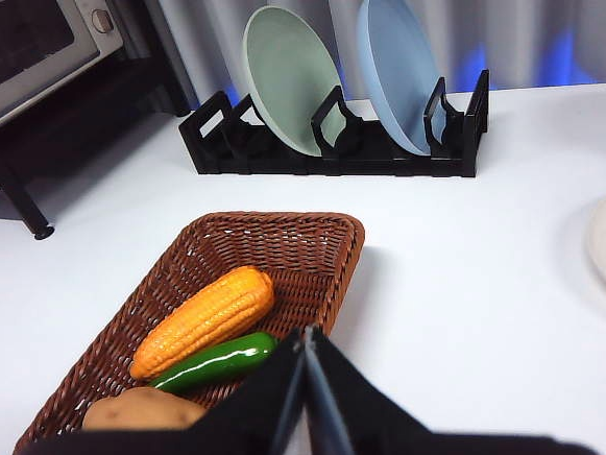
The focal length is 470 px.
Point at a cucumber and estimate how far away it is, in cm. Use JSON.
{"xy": [216, 361], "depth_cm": 37.4}
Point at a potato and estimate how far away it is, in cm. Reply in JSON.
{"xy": [142, 410], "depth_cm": 31.6}
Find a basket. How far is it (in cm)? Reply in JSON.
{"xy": [308, 245], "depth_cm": 46.3}
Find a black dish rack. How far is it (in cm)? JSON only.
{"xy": [352, 142], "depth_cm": 65.2}
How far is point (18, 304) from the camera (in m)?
0.578
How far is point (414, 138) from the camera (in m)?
0.571
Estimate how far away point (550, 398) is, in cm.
33.7
